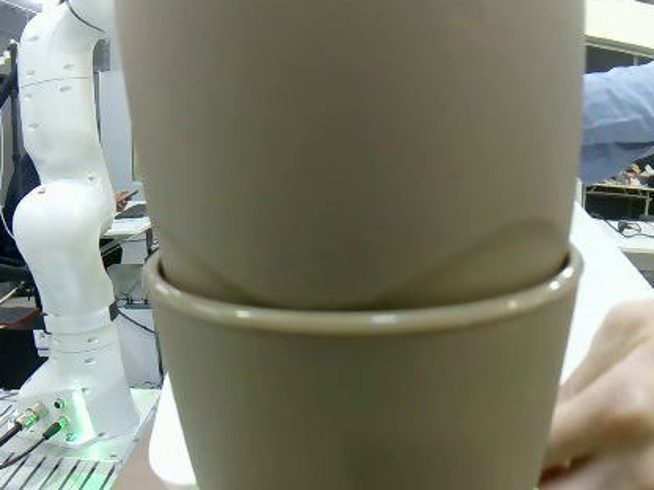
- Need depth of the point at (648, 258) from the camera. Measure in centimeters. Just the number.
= 161.2
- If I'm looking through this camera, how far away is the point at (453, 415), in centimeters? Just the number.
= 7.0
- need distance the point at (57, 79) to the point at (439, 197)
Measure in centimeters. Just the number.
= 74.6
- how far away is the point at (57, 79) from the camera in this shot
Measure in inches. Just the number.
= 26.6
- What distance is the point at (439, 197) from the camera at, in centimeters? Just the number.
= 6.4
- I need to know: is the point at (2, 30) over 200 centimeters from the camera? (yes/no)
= Yes.
